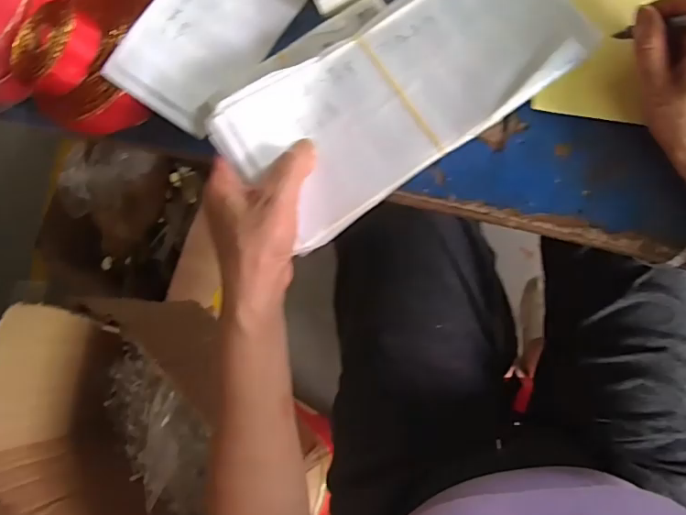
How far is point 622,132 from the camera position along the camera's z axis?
0.35 m

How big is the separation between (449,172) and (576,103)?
0.10 metres

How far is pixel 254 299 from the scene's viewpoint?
35.1 cm

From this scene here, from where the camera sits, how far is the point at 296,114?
0.39 m

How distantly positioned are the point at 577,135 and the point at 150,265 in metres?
0.87

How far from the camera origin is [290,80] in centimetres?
38.3

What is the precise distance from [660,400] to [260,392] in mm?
344

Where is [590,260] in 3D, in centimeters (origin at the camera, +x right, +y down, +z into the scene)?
(22.5, 0.2, 47.9)

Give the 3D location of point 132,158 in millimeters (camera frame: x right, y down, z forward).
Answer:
(-391, -178, 976)

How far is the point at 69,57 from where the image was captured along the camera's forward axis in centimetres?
41.3

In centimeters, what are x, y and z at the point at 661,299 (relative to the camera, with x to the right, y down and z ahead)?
(28.2, 3.8, 44.5)

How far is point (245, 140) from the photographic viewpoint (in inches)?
14.74

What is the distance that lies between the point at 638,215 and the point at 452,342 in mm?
222

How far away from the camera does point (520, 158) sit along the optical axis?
0.38 metres

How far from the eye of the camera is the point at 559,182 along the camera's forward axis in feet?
1.21

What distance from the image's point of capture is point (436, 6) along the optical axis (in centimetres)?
38.1
